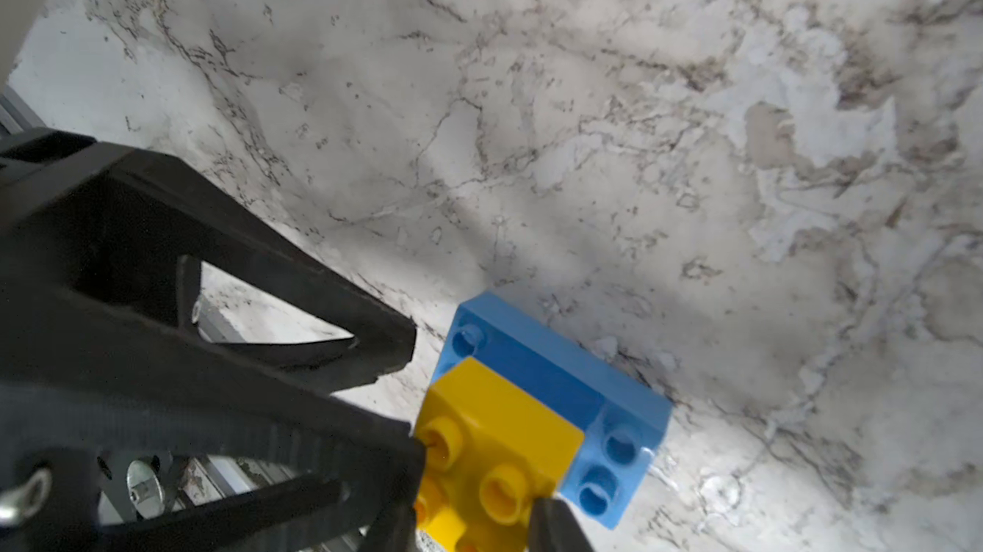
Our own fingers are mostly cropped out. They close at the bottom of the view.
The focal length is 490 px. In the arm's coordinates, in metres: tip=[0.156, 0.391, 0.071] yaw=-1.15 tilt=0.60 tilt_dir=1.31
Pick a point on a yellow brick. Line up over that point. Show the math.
Yellow brick: pixel (502, 448)
Where the gripper would land: (475, 518)
Gap right in the image ≈ 0.004 m
Gap up in the image ≈ 0.015 m
Image right, in the arm's axes = (cos(yaw), sin(yaw)) = (cos(-1.15), sin(-1.15)) = (0.408, -0.913)
Image up, in the arm's axes = (-sin(yaw), cos(yaw)) = (0.913, 0.408)
Move = gap right × image right + gap up × image up = 0.004 × (0.408, -0.913) + 0.015 × (0.913, 0.408) = (0.015, 0.002) m
Target = tip + move = (0.156, 0.391) + (0.015, 0.002) = (0.171, 0.393) m
Length of the move = √(0.015² + 0.002²) = 0.015 m
Lined up before the move (within 0.02 m)? 0.015 < 0.02, so yes
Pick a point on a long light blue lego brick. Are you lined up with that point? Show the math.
Long light blue lego brick: pixel (619, 414)
Where the gripper would land: (475, 518)
Gap right in the image ≈ 0.020 m
Gap up in the image ≈ 0.011 m
Image right, in the arm's axes = (cos(yaw), sin(yaw)) = (cos(-1.15), sin(-1.15)) = (0.408, -0.913)
Image up, in the arm's axes = (-sin(yaw), cos(yaw)) = (0.913, 0.408)
Move = gap right × image right + gap up × image up = 0.020 × (0.408, -0.913) + 0.011 × (0.913, 0.408) = (0.018, -0.014) m
Target = tip + move = (0.156, 0.391) + (0.018, -0.014) = (0.174, 0.377) m
Length of the move = √(0.018² + (-0.014)²) = 0.023 m
Lined up (within 0.02 m)? 0.023 ≥ 0.02, so no
